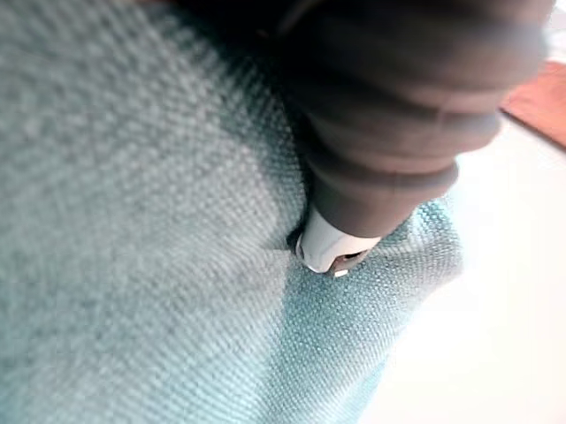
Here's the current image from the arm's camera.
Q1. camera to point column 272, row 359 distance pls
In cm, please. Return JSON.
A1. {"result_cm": 11.0}

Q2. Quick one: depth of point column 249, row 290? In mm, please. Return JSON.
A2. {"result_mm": 90}

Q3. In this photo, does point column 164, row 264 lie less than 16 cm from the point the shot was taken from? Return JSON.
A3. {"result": true}

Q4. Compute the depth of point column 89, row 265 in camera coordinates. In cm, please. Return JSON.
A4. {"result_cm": 5.9}

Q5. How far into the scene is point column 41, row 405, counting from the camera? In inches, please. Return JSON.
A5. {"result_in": 2.4}

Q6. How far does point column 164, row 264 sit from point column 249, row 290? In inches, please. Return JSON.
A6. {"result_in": 1.2}

